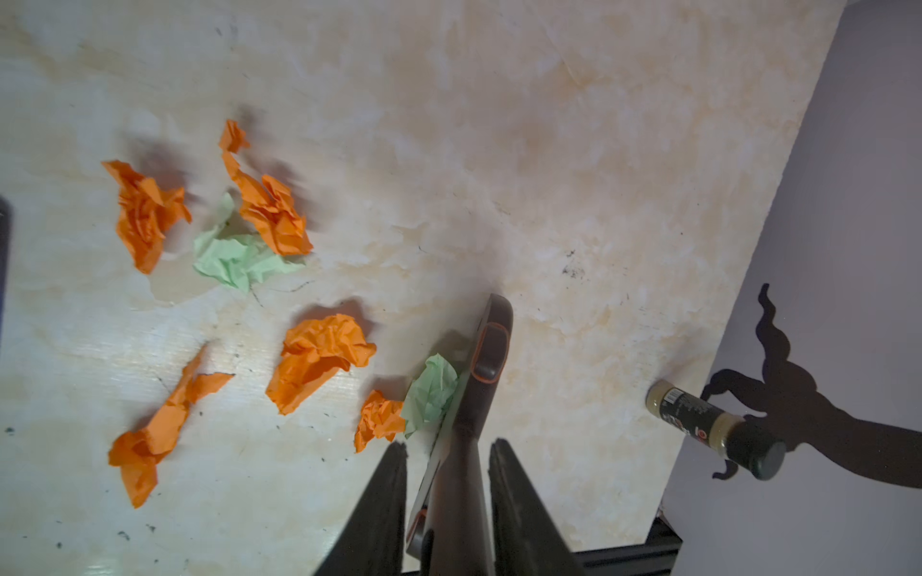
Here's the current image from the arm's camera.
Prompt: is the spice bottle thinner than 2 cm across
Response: No

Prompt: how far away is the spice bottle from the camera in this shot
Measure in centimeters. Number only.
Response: 28.6

